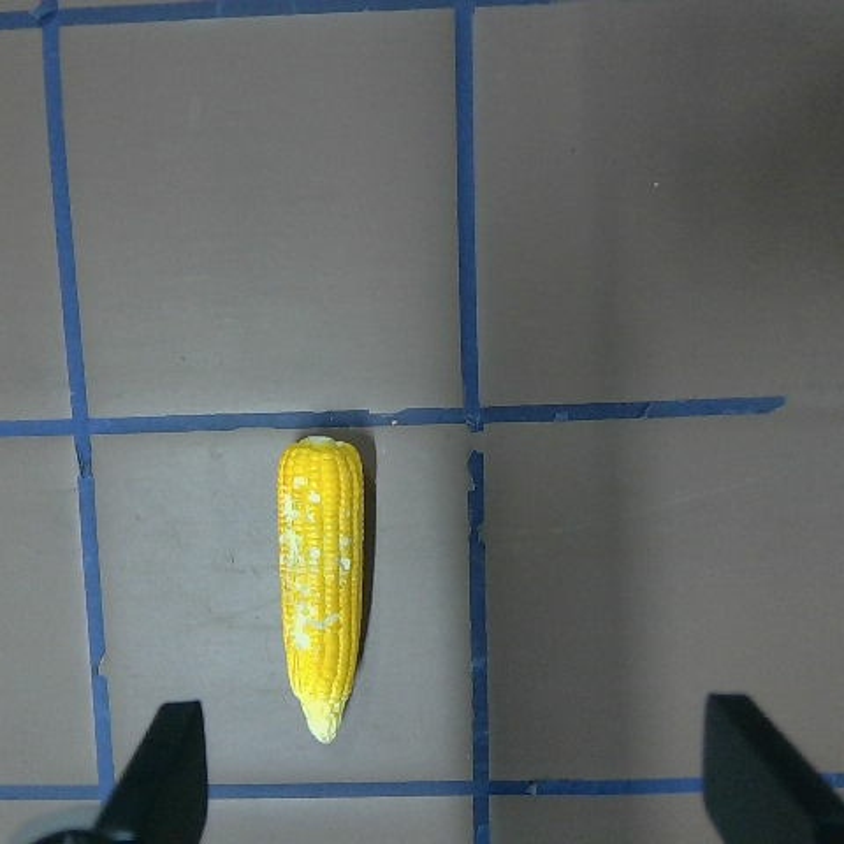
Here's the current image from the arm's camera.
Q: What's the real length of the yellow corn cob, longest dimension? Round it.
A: 18 centimeters.
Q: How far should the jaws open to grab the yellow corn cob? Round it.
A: 4 centimeters.
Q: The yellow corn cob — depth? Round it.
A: 45 centimeters.
